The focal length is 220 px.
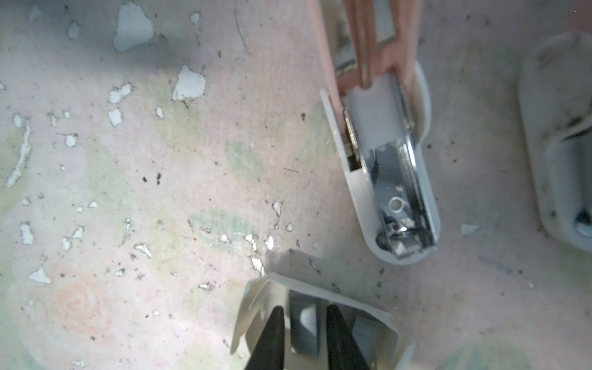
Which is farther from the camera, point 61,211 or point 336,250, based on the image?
point 61,211

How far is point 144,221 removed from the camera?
11.1 cm

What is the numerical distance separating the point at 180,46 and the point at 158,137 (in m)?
0.039

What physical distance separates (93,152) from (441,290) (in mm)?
173

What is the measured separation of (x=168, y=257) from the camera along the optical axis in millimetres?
111

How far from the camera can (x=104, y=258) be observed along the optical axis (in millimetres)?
119

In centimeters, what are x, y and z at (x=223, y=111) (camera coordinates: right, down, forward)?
(-3.1, -3.0, 9.6)

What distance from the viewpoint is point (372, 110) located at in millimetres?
66

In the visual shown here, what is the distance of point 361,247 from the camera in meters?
0.091

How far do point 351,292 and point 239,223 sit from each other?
5.8 centimetres

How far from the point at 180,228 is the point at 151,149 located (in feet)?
0.124

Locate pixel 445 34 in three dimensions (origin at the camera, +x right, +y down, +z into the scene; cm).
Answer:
(5.3, -5.0, 7.7)

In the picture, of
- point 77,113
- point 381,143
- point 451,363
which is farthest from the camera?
point 77,113

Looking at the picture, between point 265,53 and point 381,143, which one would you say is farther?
point 265,53

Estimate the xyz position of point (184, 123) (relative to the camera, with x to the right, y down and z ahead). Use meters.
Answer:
(-0.050, -0.026, 0.101)

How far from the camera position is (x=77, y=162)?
0.115m

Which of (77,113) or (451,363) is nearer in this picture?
(451,363)

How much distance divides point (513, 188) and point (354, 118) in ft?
0.217

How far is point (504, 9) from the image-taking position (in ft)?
0.238

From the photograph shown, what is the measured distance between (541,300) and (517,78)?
0.079 m

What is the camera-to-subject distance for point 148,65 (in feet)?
0.331

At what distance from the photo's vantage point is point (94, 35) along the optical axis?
10.5 cm

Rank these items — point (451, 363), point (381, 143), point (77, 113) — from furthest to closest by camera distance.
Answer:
point (77, 113) → point (451, 363) → point (381, 143)
